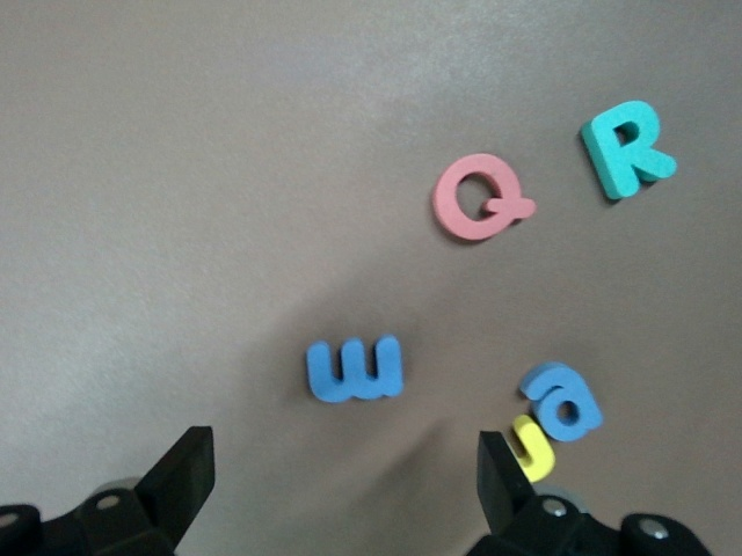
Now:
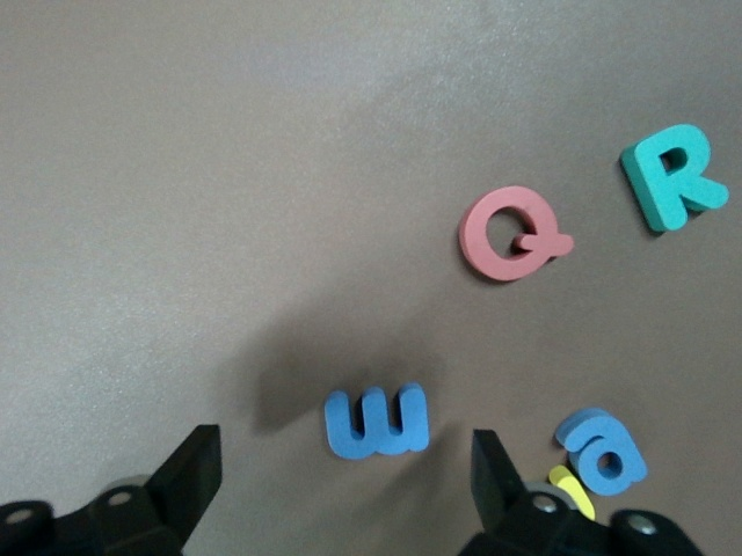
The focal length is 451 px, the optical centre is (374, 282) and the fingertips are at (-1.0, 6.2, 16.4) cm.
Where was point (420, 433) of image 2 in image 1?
[394, 380]
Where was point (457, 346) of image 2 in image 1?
[430, 302]
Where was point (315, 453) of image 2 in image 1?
[298, 399]
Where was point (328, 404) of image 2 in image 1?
[310, 352]
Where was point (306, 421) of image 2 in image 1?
[291, 371]
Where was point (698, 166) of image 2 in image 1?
[649, 139]
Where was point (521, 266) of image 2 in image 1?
[487, 227]
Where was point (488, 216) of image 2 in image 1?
[458, 180]
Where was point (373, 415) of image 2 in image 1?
[351, 363]
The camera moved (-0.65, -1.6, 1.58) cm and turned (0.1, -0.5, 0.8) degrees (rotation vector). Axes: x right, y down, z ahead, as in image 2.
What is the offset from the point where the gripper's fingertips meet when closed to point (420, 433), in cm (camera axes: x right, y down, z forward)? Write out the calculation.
Match in image 1: (394, 380)
Lens distortion: small
With the camera's turn undone = (394, 380) rotated by (-0.1, 0.5, -0.8) degrees = (399, 381)
Disparity in y = 381 - 433 = -52 px
Pixels from centre = 381 - 282 = 99 px
Depth = (focal length * move down - pixels from centre * move ahead) / disparity = (451 * (-1.6) - 99 * 1.58) / (-52) = (-721.6 - 156.42) / (-52) = -878.02 / (-52) = 16.9 cm
Right of the camera = (x - centre x) * depth / focal length = (420 - 374) * 16.9 / 451 = 1.7 cm
Down from the camera = (y - centre y) * depth / focal length = (433 - 282) * 16.9 / 451 = 5.7 cm
From the fingertips = (right, down, depth) - fingertips = (1.7, 5.7, 16.9) - (-1.0, 6.2, 16.4) = (2.7, -0.5, 0.5) cm
Would closing now pinch that exact spot? maybe
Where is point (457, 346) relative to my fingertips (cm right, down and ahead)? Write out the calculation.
Match in image 1: (430, 302)
Lens distortion: small
With the camera's turn undone = (430, 302) rotated by (-0.1, 0.5, -0.8) degrees = (434, 302)
Disparity in y = 302 - 346 = -44 px
Pixels from centre = 302 - 282 = 20 px
Depth = (focal length * move down - pixels from centre * move ahead) / disparity = (451 * (-1.6) - 20 * 1.58) / (-44) = (-721.6 - 31.6) / (-44) = -753.2 / (-44) = 17.1 cm
Right of the camera = (x - centre x) * depth / focal length = (457 - 374) * 17.1 / 451 = 3.1 cm
Down from the camera = (y - centre y) * depth / focal length = (346 - 282) * 17.1 / 451 = 2.4 cm
From the fingertips = (right, down, depth) - fingertips = (3.1, 2.4, 17.1) - (-1.0, 6.2, 16.4) = (4.1, -3.8, 0.7) cm
Would closing now pinch that exact spot? no
